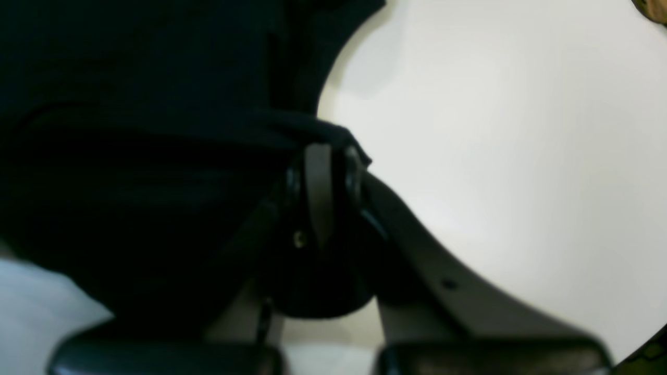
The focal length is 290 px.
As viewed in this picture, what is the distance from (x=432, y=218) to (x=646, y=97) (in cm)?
27.2

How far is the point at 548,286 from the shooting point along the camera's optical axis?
0.21 m

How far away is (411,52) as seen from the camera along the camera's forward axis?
252 mm

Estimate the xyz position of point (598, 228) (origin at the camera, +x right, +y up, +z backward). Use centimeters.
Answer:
(21.6, -3.4, -23.1)

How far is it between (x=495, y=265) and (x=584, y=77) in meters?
0.22

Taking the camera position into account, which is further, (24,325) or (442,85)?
(442,85)

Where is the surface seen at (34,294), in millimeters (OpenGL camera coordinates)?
(-175, -62, -164)

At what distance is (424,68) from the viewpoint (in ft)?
0.82

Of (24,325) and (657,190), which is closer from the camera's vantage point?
(24,325)

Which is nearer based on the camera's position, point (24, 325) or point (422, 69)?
point (24, 325)

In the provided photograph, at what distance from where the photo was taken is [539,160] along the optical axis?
0.24m

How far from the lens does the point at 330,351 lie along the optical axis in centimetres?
17.9

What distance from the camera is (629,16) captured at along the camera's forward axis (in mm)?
311

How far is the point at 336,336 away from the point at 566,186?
0.22 meters

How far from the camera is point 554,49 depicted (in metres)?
0.28

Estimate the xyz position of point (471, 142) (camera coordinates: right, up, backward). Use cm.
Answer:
(11.4, 3.8, -23.7)

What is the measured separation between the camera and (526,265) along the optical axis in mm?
215

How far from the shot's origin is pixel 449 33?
0.26 m

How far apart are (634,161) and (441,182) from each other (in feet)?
0.64

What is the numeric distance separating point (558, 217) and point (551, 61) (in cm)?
15.5

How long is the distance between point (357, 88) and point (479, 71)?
117 mm
